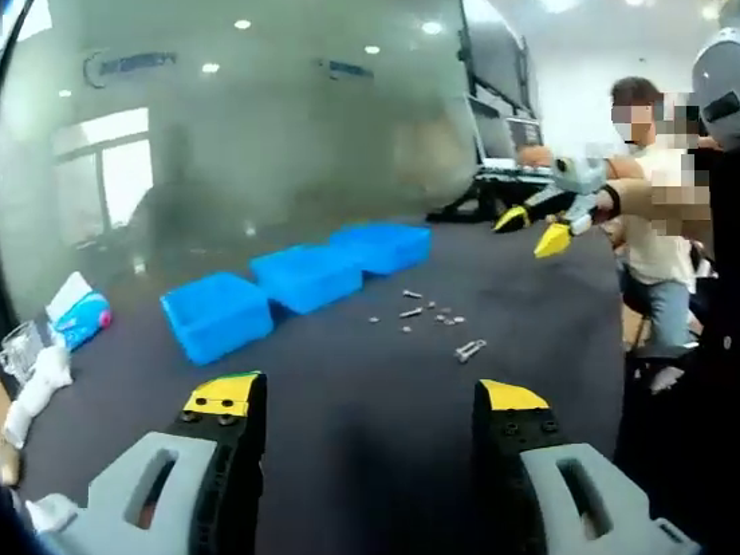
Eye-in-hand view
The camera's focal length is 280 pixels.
The distance from the camera to the surface at (346, 311) is 36.4 cm.
The surface at (350, 191) sits 81.3 cm from the camera.
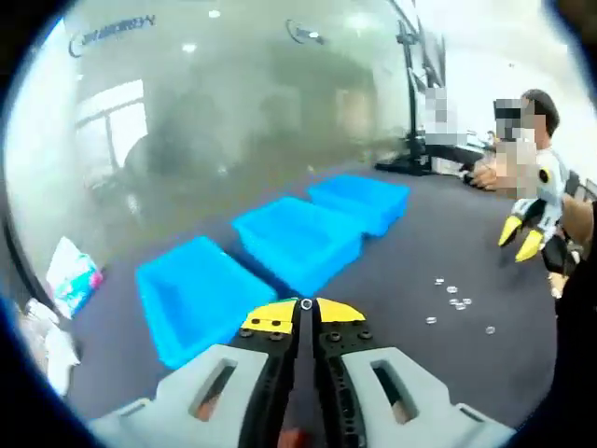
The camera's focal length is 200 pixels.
The distance from the camera to the surface at (383, 114) is 85.6 cm.
The surface at (469, 164) sits 118.8 cm from the camera.
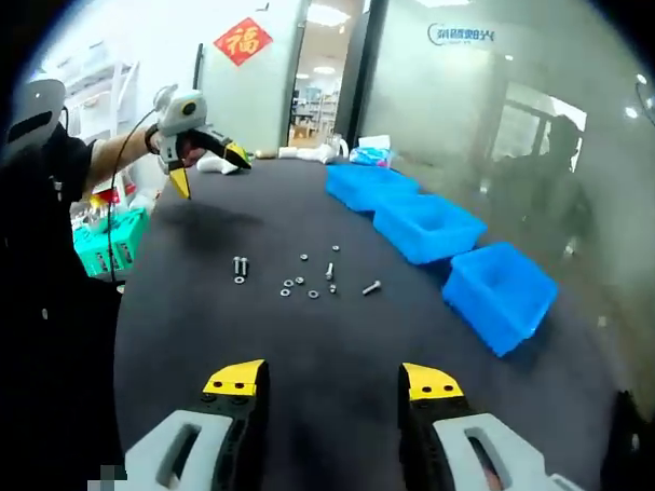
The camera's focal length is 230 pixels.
The distance from the camera to the surface at (168, 215) is 31.8 cm.
The surface at (338, 144) sits 74.1 cm from the camera.
